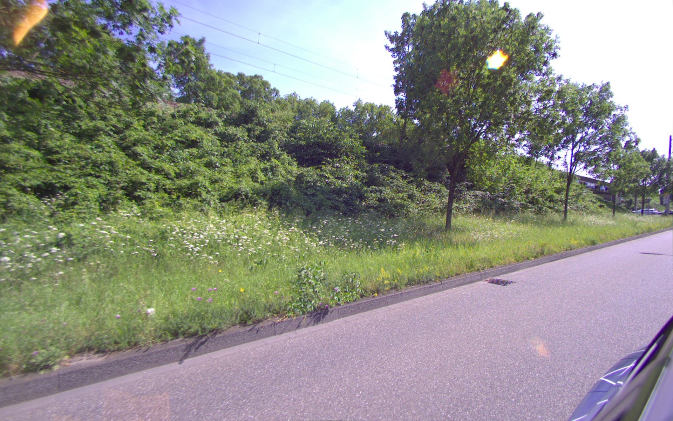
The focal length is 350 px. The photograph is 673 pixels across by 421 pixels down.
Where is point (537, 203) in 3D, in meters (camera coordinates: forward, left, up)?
(27.16, -16.04, 0.21)

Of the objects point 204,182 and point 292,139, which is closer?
point 204,182

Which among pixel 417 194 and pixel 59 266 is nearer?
pixel 59 266

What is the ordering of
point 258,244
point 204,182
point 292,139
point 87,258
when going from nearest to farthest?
point 87,258
point 258,244
point 204,182
point 292,139

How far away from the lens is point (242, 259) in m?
6.44

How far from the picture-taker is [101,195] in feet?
29.2

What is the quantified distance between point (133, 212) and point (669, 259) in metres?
15.1

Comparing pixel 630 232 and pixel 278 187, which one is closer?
pixel 278 187

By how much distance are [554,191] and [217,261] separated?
93.7ft

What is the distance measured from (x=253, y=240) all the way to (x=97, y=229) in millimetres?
3190

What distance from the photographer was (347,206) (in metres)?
13.8

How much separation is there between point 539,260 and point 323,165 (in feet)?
29.5

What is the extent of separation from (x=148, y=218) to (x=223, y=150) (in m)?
5.02

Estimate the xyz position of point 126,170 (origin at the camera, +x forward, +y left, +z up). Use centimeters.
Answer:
(993, 586, 99)

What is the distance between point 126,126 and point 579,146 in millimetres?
27201

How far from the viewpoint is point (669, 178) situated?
40.4 meters

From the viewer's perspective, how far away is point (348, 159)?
634 inches

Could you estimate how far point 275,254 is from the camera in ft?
23.3

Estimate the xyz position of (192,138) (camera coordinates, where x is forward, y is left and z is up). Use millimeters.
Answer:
(13808, 5513, 2594)

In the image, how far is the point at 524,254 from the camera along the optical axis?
922 cm

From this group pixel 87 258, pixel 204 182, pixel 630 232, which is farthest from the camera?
pixel 630 232

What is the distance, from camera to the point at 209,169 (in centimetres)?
1226

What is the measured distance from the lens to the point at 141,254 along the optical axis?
6481 millimetres
